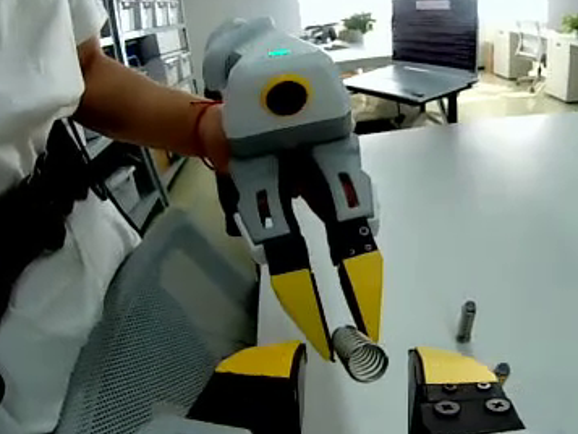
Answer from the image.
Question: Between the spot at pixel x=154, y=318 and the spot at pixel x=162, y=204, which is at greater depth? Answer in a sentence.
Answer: The spot at pixel x=162, y=204 is further.

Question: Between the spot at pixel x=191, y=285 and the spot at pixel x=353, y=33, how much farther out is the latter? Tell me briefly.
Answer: Roughly 246 cm farther from the camera.

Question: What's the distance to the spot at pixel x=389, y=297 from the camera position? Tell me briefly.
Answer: Estimated at 41 cm.

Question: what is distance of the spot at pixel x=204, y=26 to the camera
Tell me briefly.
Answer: Roughly 371 cm from the viewpoint.

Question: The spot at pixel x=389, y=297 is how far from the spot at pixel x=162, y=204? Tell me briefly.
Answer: Around 208 cm, point to point.

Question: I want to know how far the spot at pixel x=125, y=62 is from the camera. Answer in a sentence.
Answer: The depth is 179 cm.

